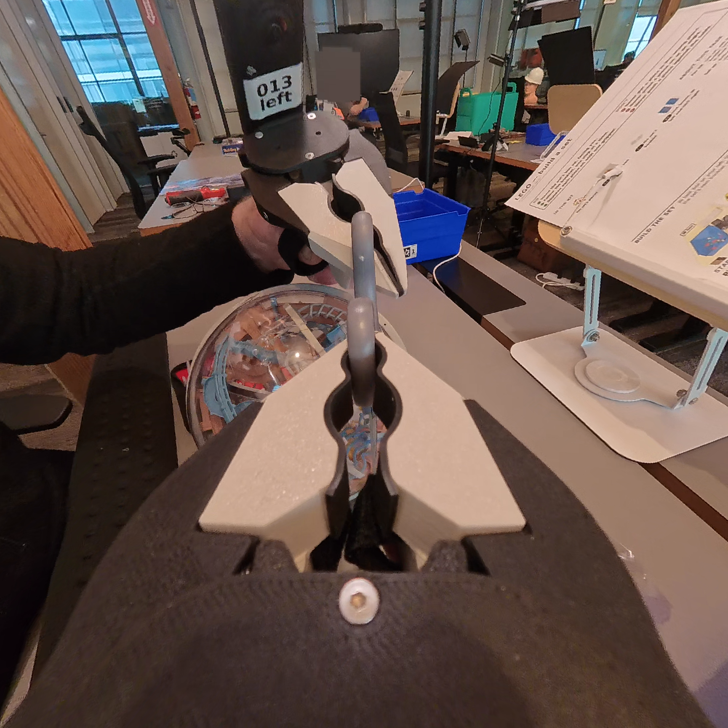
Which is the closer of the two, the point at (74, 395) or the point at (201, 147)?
The nearer one is the point at (74, 395).
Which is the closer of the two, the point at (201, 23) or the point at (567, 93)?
The nearer one is the point at (567, 93).
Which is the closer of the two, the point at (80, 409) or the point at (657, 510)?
The nearer one is the point at (657, 510).
